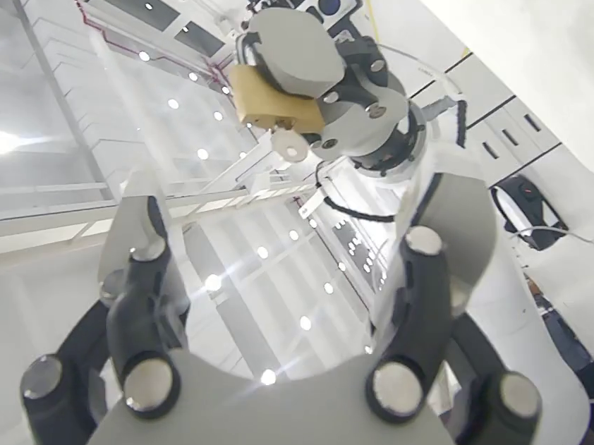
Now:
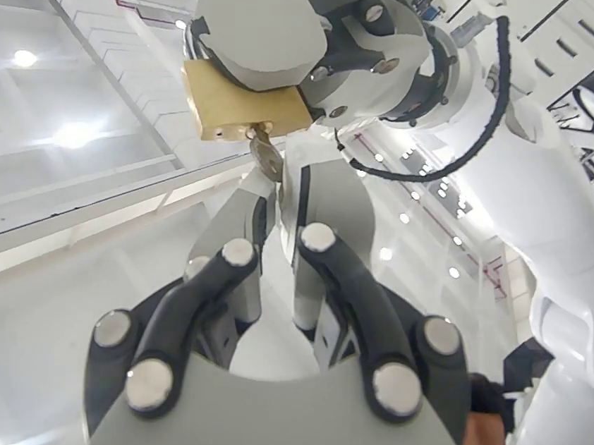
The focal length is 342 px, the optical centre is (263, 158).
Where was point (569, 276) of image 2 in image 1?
[492, 336]
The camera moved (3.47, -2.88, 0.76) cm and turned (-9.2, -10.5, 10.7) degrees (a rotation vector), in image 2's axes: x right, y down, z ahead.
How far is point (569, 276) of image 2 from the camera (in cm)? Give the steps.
Same point in image 1: (492, 336)
Lens distortion: too large to triangulate
Depth by eye ≈ 28.3 cm
